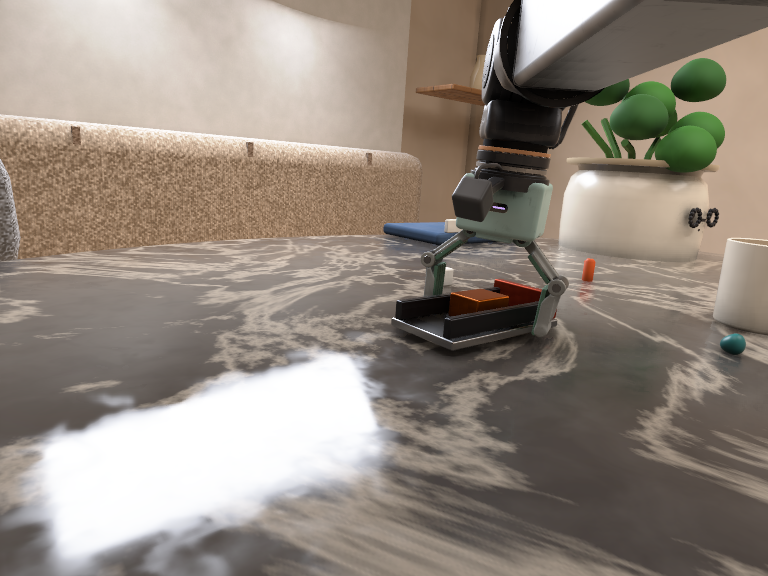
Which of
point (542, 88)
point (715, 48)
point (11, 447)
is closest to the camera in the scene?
point (11, 447)

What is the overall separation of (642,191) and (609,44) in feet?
3.078

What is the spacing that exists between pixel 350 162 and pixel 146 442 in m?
2.306

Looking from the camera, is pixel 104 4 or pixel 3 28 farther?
pixel 104 4

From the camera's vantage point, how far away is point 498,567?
0.663 ft

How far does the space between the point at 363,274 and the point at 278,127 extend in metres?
1.874

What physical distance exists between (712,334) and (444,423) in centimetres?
39.2

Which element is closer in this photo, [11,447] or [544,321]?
[11,447]

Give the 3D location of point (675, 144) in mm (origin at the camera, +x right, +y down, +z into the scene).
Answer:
(556, -274, 993)

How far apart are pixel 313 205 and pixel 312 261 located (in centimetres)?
163.0

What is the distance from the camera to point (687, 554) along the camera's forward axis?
0.216m

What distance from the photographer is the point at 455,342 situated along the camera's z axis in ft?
1.398

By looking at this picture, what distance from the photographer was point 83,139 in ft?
5.857

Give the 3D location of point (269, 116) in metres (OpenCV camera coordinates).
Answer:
(-0.521, -0.780, 2.369)

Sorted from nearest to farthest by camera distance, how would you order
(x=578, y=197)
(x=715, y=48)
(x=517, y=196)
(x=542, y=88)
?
(x=542, y=88) < (x=517, y=196) < (x=578, y=197) < (x=715, y=48)

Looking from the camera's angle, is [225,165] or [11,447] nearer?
[11,447]

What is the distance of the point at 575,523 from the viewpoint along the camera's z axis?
0.758ft

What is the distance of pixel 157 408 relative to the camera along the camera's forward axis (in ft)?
1.017

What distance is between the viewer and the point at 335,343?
17.49 inches

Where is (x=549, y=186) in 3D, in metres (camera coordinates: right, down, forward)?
(0.145, -0.089, 0.458)

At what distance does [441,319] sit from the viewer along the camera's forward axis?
488mm

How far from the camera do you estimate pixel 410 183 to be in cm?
272.8

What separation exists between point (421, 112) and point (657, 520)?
3.042 meters
